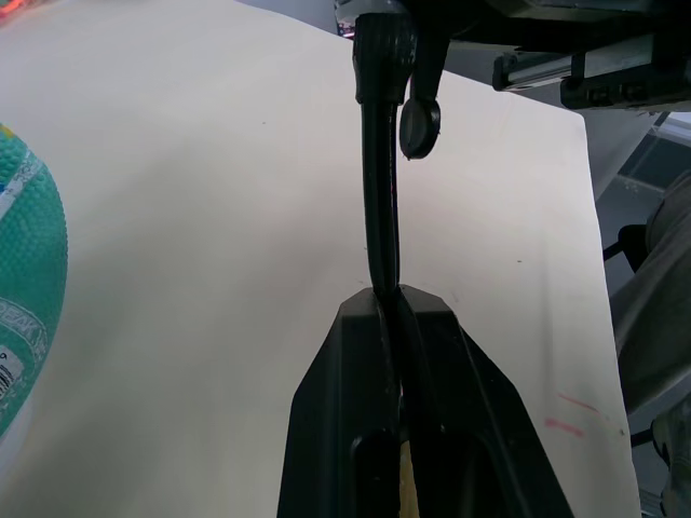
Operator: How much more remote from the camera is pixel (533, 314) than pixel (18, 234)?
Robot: 150 mm
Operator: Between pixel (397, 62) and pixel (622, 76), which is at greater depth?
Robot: pixel (622, 76)
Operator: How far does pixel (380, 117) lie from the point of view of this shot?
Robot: 79 mm
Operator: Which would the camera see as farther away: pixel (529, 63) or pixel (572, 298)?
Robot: pixel (572, 298)
